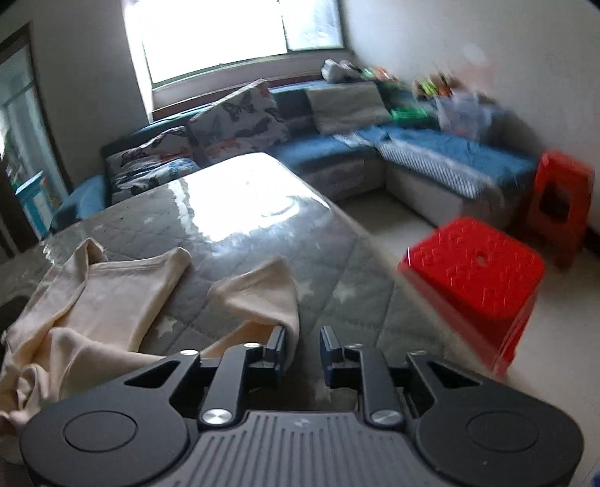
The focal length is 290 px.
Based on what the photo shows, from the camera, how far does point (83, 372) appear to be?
15.0cm

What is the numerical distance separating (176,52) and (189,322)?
288.7cm

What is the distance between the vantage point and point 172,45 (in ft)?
6.730

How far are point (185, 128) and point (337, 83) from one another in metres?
1.212

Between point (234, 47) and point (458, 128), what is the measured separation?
7.061ft

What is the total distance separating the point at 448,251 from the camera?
549 mm

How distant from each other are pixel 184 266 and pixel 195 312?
7.3 centimetres

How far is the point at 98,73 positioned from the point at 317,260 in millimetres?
2218

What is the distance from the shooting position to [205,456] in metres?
0.042

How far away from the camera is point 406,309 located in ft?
0.676

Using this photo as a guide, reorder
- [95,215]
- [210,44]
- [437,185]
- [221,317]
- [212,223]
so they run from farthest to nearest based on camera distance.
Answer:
[210,44]
[437,185]
[95,215]
[212,223]
[221,317]

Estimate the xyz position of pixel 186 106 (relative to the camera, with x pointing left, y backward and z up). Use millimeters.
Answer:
(917, -2013, 1124)

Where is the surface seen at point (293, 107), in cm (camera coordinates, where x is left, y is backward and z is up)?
(4.9, -197.7, 101.8)

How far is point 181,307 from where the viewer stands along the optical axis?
0.248 meters

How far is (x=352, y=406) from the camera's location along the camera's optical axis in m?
0.151

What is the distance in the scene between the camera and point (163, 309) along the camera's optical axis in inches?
9.78

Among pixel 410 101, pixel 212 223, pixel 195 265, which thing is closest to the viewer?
pixel 195 265

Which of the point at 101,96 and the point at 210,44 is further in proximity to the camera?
the point at 210,44

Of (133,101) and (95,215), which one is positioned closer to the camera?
(95,215)

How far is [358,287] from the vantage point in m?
0.236

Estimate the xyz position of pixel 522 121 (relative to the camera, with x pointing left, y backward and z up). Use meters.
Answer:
(-1.319, -1.216, 0.761)

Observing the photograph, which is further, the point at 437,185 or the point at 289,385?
the point at 437,185

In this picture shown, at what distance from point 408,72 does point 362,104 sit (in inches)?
23.15
